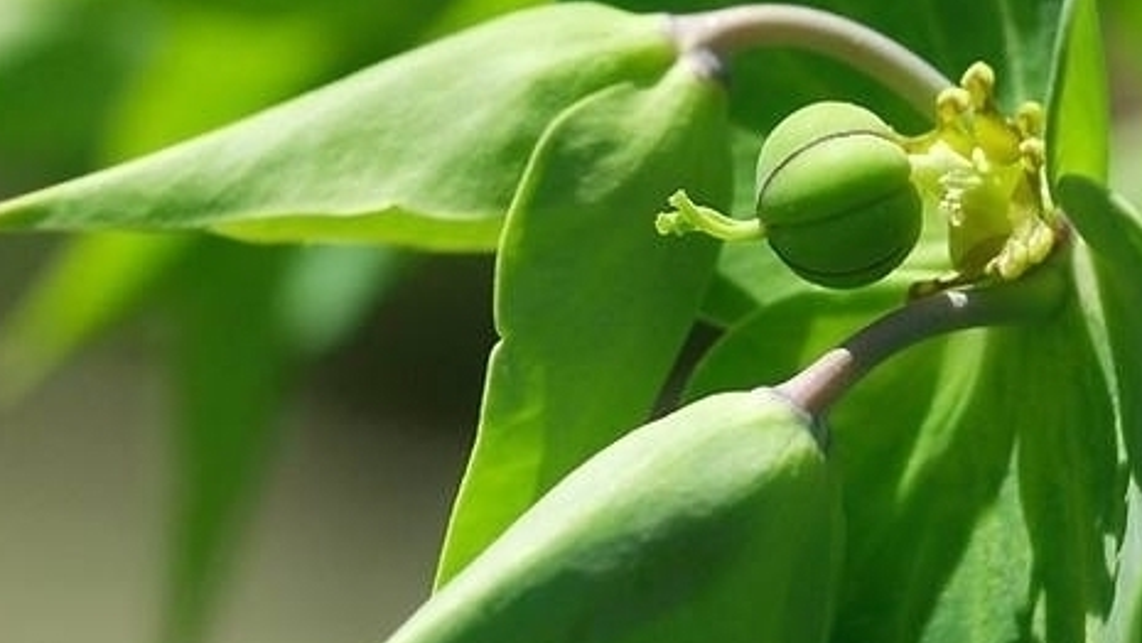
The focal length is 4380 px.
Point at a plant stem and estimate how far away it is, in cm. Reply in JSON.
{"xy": [924, 327], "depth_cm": 17.4}
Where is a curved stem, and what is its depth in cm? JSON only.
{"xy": [816, 40], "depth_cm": 18.0}
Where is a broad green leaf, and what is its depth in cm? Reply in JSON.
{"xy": [372, 143], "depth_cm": 17.7}
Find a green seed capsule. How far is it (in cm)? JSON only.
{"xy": [838, 195], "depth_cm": 17.1}
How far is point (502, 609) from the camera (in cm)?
15.9
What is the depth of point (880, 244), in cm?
17.3
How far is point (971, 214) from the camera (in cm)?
18.1
